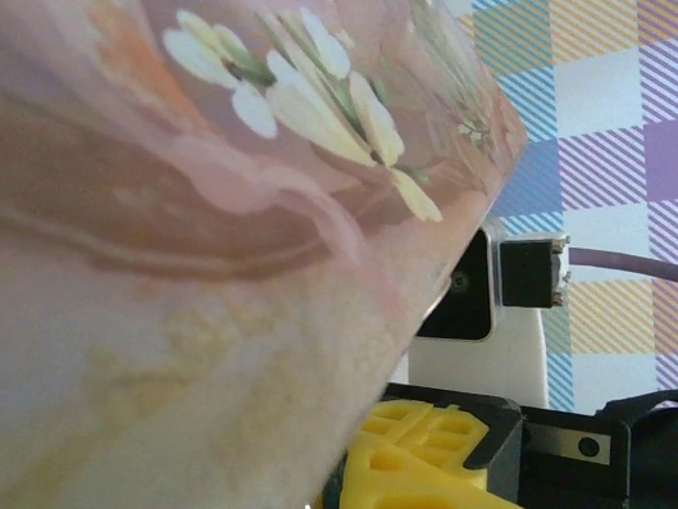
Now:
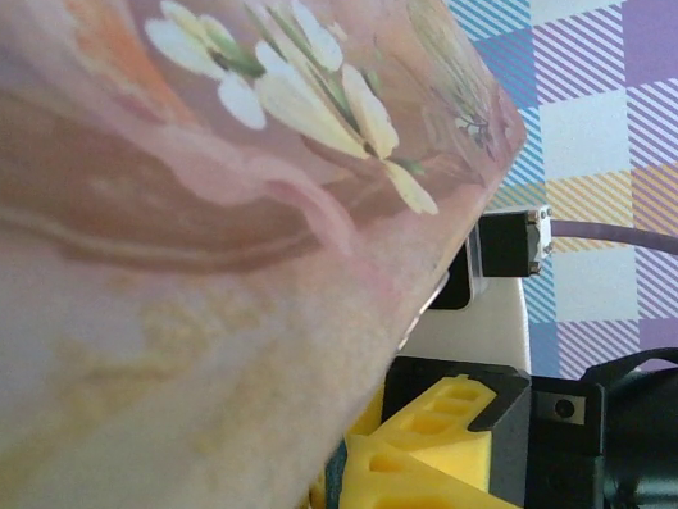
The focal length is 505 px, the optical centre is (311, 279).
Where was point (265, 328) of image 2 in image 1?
moved
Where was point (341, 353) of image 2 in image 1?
moved
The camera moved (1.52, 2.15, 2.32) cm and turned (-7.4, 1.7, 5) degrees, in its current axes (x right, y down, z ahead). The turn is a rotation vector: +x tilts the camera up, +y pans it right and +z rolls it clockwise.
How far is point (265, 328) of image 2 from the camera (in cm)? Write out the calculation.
Match in image 1: it moved, so can't triangulate
Depth by eye ≈ 6.1 cm
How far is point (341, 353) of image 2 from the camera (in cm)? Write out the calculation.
Match in image 1: it moved, so can't triangulate
Depth by eye ≈ 6.9 cm
